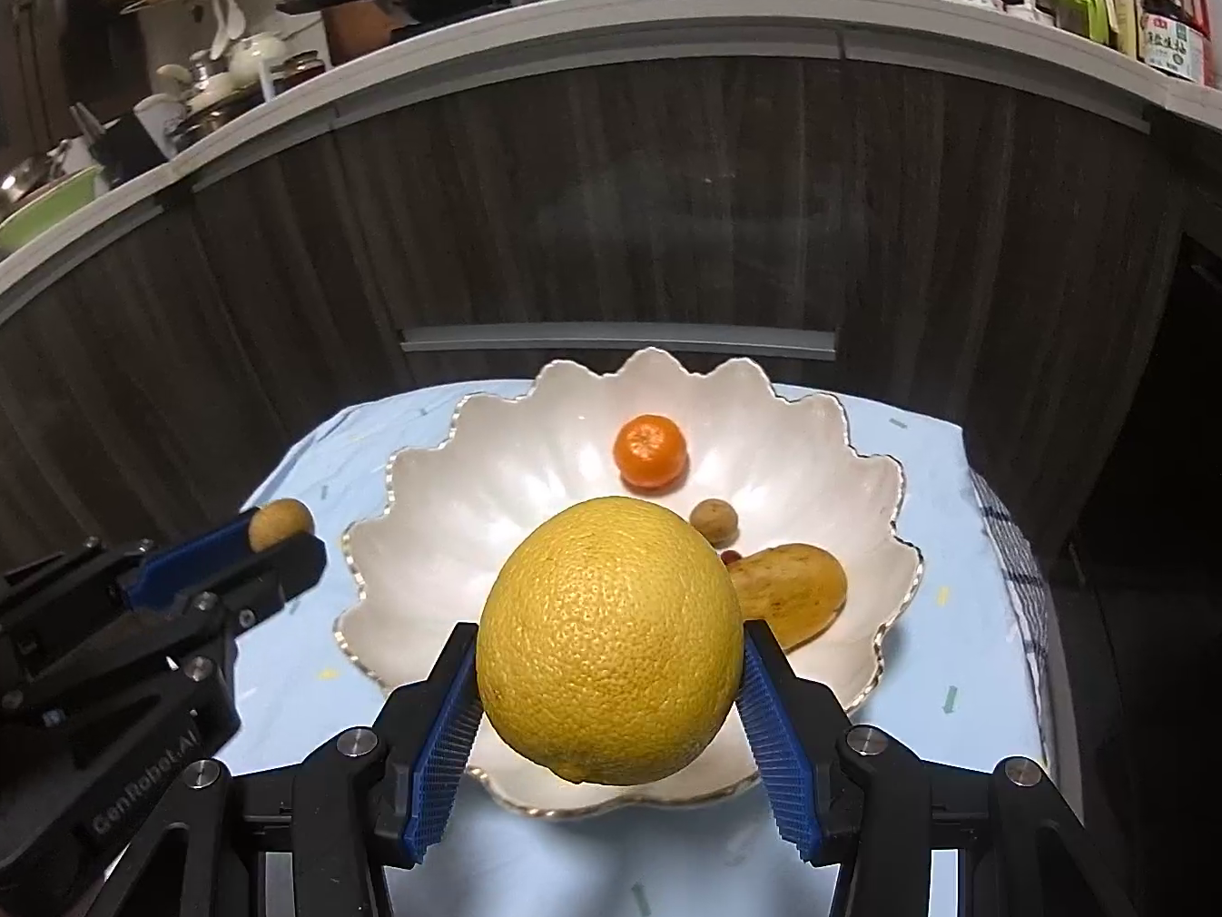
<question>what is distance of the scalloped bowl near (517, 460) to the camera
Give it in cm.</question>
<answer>35.9 centimeters</answer>
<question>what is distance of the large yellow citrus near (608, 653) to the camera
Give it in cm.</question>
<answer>8.8 centimeters</answer>
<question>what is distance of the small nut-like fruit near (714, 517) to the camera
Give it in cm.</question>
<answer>30.1 centimeters</answer>
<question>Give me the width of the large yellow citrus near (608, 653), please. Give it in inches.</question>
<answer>1.9 inches</answer>
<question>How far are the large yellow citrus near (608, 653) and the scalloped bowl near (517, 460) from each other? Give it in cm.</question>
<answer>28.2 centimeters</answer>
